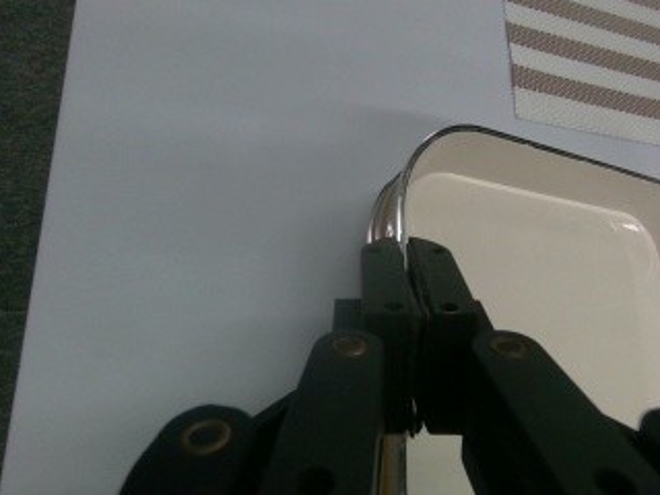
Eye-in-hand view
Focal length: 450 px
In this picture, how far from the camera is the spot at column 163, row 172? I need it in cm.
14.7 cm
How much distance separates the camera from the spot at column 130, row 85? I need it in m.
0.149 m
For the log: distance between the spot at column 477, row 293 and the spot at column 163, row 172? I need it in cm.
11.8 cm
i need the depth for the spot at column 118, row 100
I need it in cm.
14.7 cm
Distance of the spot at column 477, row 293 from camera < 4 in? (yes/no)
no
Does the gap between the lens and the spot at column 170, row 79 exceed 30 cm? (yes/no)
no
